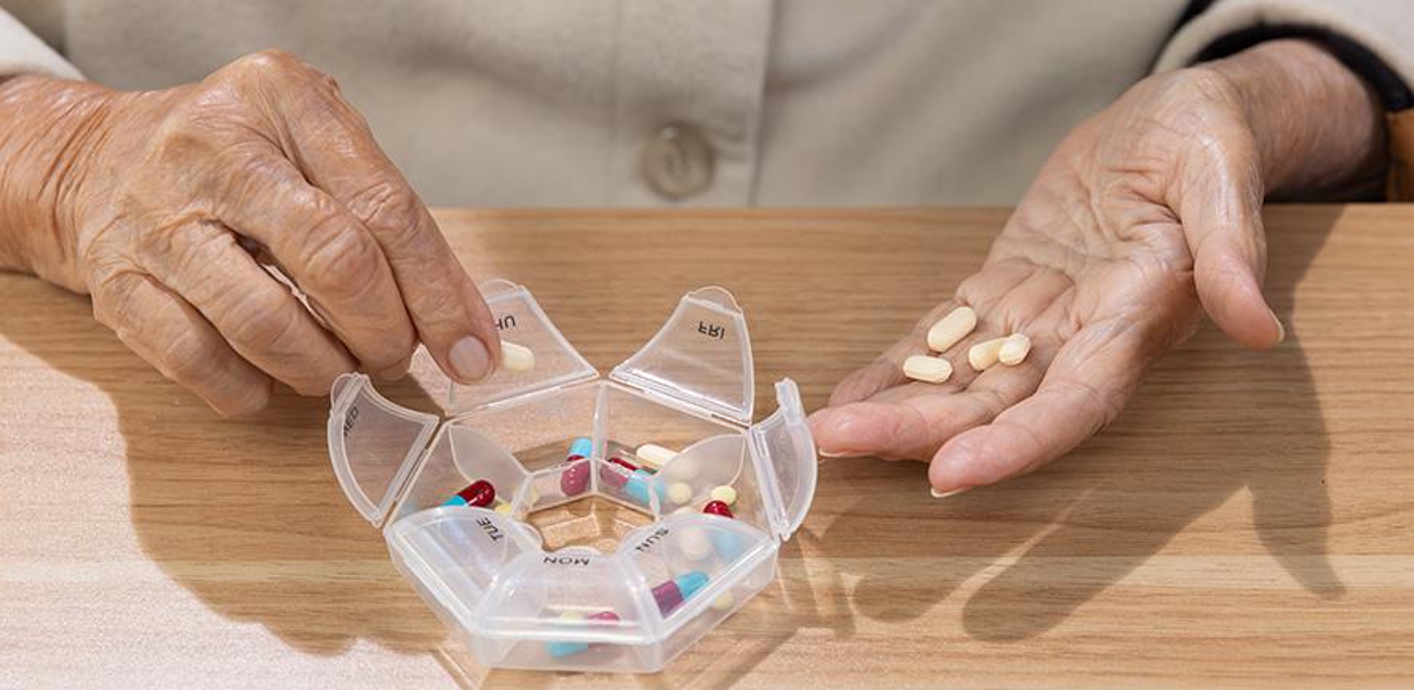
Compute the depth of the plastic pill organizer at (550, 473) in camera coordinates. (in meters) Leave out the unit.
0.479

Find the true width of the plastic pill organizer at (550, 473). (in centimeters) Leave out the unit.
10.8

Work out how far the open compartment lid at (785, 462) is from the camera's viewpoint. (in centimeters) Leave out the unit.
46.3

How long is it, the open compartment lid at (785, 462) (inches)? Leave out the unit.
1.5

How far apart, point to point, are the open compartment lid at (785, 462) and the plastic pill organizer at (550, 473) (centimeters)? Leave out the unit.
5.8

